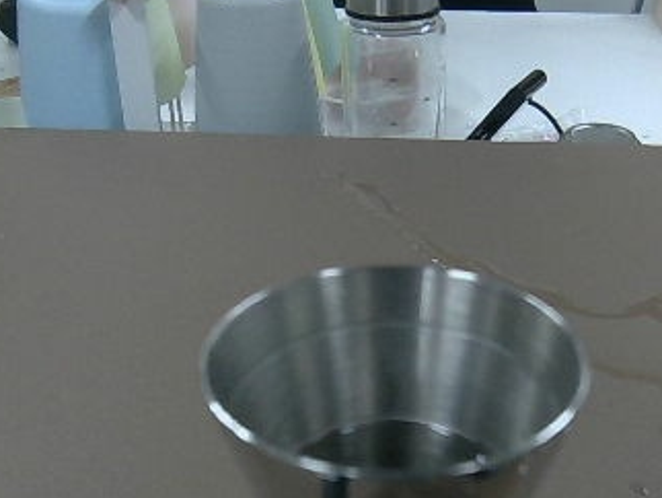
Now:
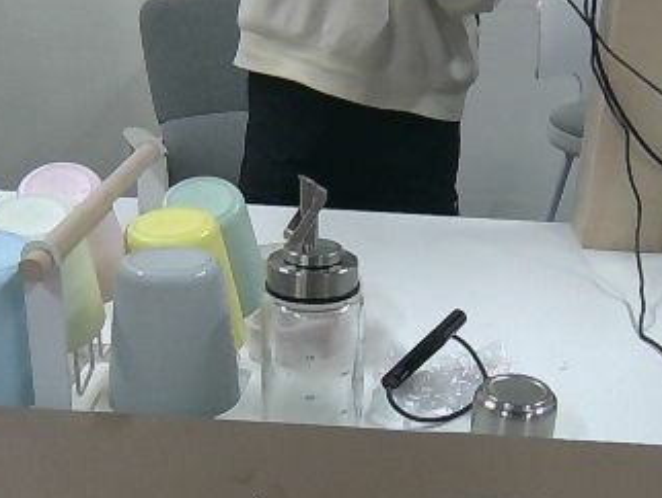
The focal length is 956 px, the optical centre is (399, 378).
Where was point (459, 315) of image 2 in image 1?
[539, 76]
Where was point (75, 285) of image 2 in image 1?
[158, 30]
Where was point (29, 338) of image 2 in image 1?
[117, 67]
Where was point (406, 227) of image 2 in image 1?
[479, 21]
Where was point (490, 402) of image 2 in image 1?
hidden
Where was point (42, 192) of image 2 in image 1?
out of view
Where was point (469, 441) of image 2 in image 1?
[556, 148]
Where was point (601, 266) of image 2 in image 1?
out of view
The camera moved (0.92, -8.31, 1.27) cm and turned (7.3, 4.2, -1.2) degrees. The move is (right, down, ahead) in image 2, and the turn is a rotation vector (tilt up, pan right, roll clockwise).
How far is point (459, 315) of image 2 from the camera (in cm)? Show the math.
Same point in image 1: (539, 76)
Lens distortion: small
Without the rotation = (539, 76) rotated by (-7.3, -4.2, 1.2) degrees = (470, 209)
Shift in y = 209 − 315 = -106 px
Pixels from centre = 209 − 378 = -169 px
Depth = (focal length × move down − pixels from centre × move ahead) ÷ shift = (956 × (-8.31) − (-169) × 1.27) ÷ (-106) = (-7944.36 − (-214.63)) ÷ (-106) = -7729.73 ÷ (-106) = 72.9 cm
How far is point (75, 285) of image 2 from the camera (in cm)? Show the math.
Same point in image 1: (158, 30)
Lens distortion: small
Without the rotation = (158, 30) rotated by (-7.3, -4.2, 1.2) degrees = (99, 151)
Shift in y = 151 − 285 = -134 px
Pixels from centre = 151 − 378 = -227 px
Depth = (focal length × move down − pixels from centre × move ahead) ÷ shift = (956 × (-8.31) − (-227) × 1.27) ÷ (-134) = (-7944.36 − (-288.29)) ÷ (-134) = -7656.07 ÷ (-134) = 57.1 cm
